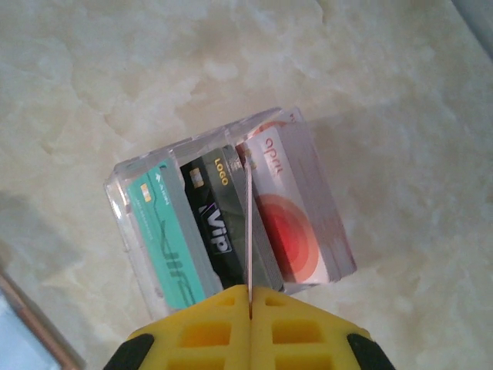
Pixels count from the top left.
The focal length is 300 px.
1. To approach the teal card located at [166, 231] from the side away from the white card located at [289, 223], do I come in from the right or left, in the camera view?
left
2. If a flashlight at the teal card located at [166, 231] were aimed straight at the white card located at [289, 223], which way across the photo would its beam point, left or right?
right
